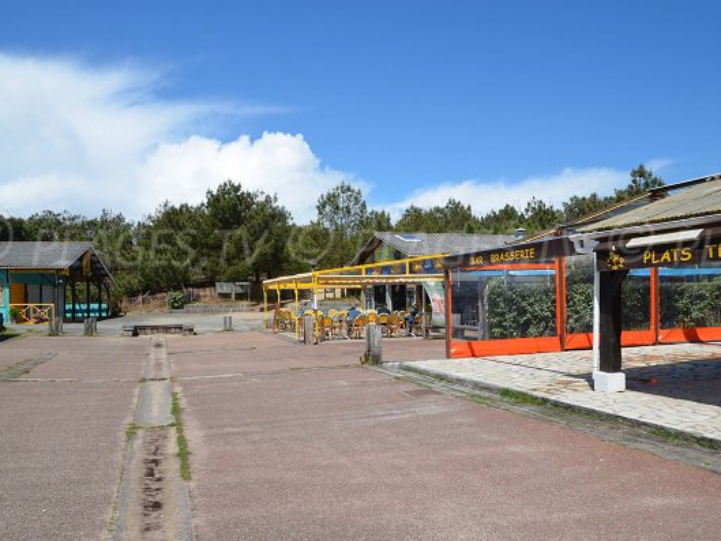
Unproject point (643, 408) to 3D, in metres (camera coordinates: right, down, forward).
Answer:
(3.48, 1.69, 8.13)

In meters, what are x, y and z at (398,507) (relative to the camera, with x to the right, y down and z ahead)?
(0.28, 1.75, 4.86)

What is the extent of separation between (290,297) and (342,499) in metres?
46.5

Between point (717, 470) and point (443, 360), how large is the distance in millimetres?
8495

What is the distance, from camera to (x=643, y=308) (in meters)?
16.2

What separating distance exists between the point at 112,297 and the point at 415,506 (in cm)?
4673

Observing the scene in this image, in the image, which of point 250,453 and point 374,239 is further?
point 374,239

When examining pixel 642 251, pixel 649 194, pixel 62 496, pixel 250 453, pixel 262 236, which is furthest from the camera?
pixel 262 236

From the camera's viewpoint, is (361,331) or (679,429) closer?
(679,429)

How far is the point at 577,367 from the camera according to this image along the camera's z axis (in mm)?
12315

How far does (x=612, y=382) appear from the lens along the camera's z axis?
930 centimetres

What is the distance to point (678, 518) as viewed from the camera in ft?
15.1

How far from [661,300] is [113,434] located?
44.4 ft

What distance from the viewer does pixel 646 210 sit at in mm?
10022

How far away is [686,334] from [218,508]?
14.9m

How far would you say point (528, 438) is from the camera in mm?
7056

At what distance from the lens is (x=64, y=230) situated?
73238mm

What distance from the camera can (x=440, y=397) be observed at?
970 cm

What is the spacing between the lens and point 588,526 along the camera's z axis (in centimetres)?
445

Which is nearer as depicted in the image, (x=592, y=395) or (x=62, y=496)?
(x=62, y=496)

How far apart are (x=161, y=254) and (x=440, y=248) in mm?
24709

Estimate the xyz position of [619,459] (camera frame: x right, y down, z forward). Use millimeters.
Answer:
(2400, 1757, 6136)

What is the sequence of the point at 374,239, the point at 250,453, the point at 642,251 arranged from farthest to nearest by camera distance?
the point at 374,239 > the point at 642,251 > the point at 250,453
